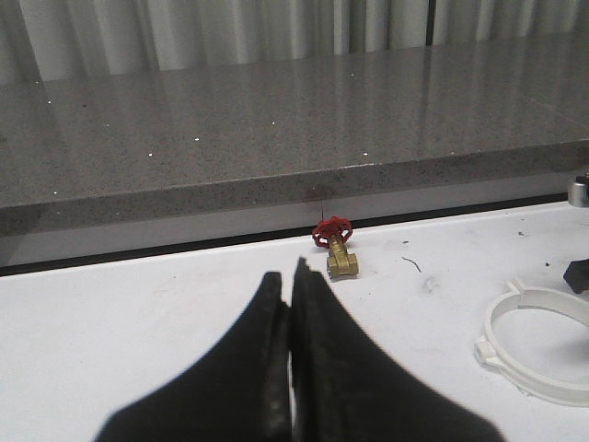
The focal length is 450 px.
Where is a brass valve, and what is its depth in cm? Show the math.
Position in the image: (332, 232)
Endpoints: (330, 219), (340, 275)
Size in pixels = √((340 - 330)² + (275 - 219)²) = 57 px
Actual size ≈ 7.2 cm
Distance from the camera = focal length × actual size / size in pixels = 450 × 7.2 / 57 = 56.8 cm
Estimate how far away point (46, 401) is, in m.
0.408
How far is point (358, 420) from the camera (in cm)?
6.1
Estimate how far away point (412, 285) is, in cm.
51.0
